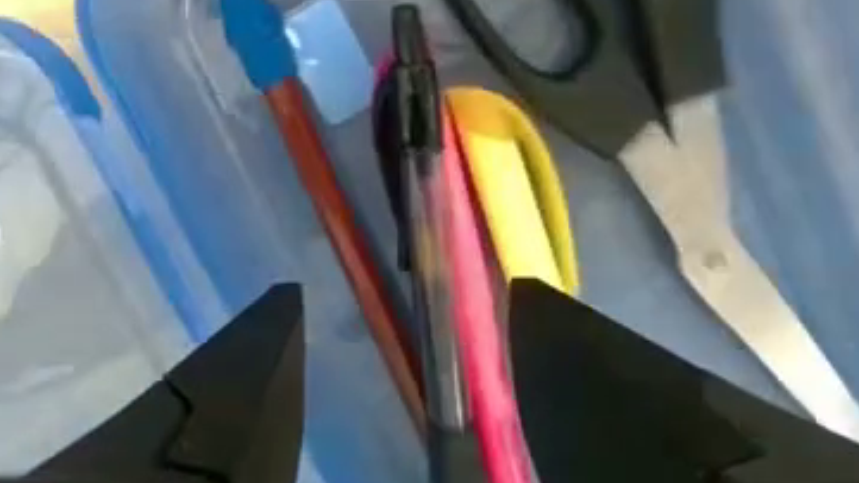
After mirroring the image top-to-bottom, is the blue cap at x=255, y=27 on the left or right side?
Answer:
left
If this photo were cut into a left photo and a right photo, which one, left or right, would the blue cap at x=255, y=27 mostly be missing from?
Answer:
right
